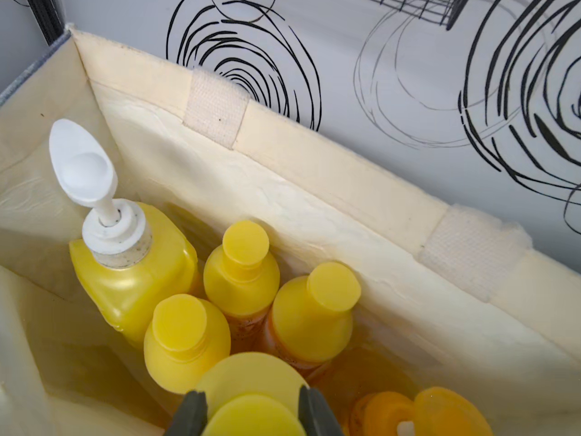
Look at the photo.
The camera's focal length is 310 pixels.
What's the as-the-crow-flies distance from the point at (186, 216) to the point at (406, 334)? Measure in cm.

About 17.1 centimeters

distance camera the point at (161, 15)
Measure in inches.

About 20.1 inches

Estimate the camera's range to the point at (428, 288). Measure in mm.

About 174 millimeters

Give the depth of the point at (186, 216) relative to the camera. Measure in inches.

About 9.3 inches

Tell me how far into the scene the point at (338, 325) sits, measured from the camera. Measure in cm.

About 17.9 centimeters

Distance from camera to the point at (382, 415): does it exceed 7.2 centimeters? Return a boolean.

True

